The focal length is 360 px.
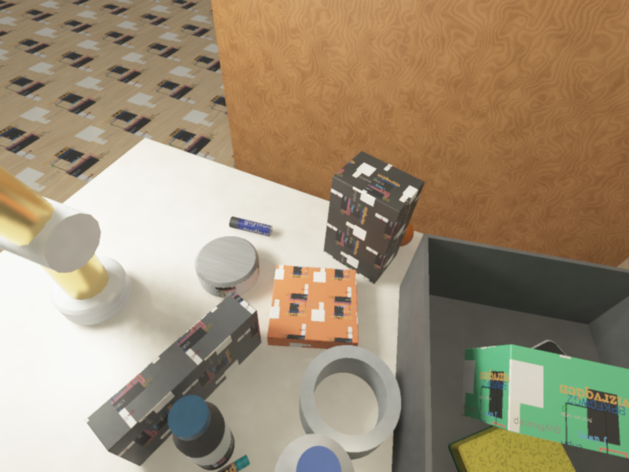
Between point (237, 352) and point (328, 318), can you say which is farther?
point (328, 318)

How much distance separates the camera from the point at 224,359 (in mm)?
389

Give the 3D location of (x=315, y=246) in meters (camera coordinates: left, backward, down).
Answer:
(-0.002, -0.555, 0.016)

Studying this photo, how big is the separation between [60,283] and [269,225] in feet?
0.89

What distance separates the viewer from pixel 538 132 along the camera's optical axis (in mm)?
678

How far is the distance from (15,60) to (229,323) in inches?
98.62

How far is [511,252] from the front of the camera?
0.41 m

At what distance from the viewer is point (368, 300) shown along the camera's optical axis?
0.50m

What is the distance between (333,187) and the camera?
0.44 metres

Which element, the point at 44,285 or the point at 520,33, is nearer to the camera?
the point at 44,285

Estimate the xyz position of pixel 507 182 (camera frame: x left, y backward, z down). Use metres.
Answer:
(-0.411, -0.776, -0.113)

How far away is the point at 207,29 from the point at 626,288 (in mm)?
2671

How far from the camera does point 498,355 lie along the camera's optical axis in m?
0.32

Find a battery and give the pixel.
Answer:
[250,226]

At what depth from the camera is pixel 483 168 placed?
2.541 ft

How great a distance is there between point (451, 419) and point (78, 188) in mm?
1540

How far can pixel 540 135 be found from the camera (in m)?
0.68

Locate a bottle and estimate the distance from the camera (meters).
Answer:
(200,432), 0.279 meters

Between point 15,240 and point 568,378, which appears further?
point 15,240

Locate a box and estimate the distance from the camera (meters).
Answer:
(314, 307), 0.460 meters
